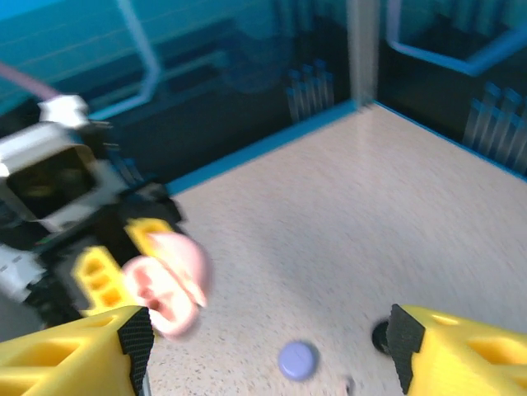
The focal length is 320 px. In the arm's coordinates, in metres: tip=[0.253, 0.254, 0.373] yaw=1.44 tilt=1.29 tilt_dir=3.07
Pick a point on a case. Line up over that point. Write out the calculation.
Case: at (165, 285)
Spot straight below the gripper: below the image
Error right in the image ≈ -0.063 m
Error up in the image ≈ 0.047 m
Image right, in the arm's axes = (cos(yaw), sin(yaw)) = (cos(1.44), sin(1.44)) = (0.130, 0.991)
Image up, in the arm's axes = (-sin(yaw), cos(yaw)) = (-0.991, 0.130)
Move = error right × image right + error up × image up = -0.063 × (0.130, 0.991) + 0.047 × (-0.991, 0.130) = (-0.055, -0.056) m
Goal = tip + move = (0.253, 0.254) + (-0.055, -0.056) = (0.198, 0.198) m
Length of the move = √((-0.055)² + (-0.056)²) = 0.078 m
Lined up before the move (within 0.02 m)? 0.078 ≥ 0.02, so no
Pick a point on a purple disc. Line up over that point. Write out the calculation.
Purple disc: at (296, 360)
Spot straight below the gripper: below the image
Error right in the image ≈ -0.031 m
Error up in the image ≈ 0.123 m
Image right, in the arm's axes = (cos(yaw), sin(yaw)) = (cos(1.44), sin(1.44)) = (0.130, 0.991)
Image up, in the arm's axes = (-sin(yaw), cos(yaw)) = (-0.991, 0.130)
Move = error right × image right + error up × image up = -0.031 × (0.130, 0.991) + 0.123 × (-0.991, 0.130) = (-0.126, -0.015) m
Goal = tip + move = (0.253, 0.254) + (-0.126, -0.015) = (0.127, 0.239) m
Length of the move = √((-0.126)² + (-0.015)²) = 0.127 m
Lined up before the move (within 0.02 m)? 0.127 ≥ 0.02, so no
